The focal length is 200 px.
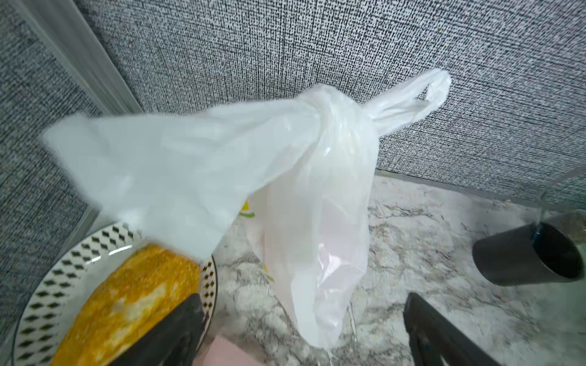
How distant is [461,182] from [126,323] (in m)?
0.603

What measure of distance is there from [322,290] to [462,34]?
34.4 cm

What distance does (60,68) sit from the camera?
29.0 centimetres

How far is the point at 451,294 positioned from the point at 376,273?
130 mm

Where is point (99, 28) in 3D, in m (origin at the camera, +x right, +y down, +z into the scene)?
(-0.291, -0.216, 0.298)

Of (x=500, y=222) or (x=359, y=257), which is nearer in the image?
(x=359, y=257)

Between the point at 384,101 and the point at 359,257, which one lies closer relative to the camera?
the point at 384,101

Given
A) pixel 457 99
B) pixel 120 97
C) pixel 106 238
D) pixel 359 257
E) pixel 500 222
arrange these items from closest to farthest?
pixel 359 257 < pixel 106 238 < pixel 457 99 < pixel 120 97 < pixel 500 222

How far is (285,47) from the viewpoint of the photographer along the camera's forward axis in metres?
0.295

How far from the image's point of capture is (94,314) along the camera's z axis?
20.4 centimetres

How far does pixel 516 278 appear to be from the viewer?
1.040ft

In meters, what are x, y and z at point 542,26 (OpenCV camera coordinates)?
(0.287, -0.179, 0.242)

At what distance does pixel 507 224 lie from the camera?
1.360 feet

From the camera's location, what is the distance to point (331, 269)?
231 mm

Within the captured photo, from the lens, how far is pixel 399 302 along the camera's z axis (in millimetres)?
322

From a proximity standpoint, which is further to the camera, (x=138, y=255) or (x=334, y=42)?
(x=334, y=42)

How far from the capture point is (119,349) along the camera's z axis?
0.199m

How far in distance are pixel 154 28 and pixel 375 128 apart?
33.9cm

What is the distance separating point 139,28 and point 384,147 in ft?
1.436

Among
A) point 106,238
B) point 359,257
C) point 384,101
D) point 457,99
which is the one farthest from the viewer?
point 457,99

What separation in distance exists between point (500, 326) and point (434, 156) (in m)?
0.286

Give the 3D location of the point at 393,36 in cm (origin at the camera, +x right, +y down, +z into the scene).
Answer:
(12.4, -18.6, 27.0)

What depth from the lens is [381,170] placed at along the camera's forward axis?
1.424ft
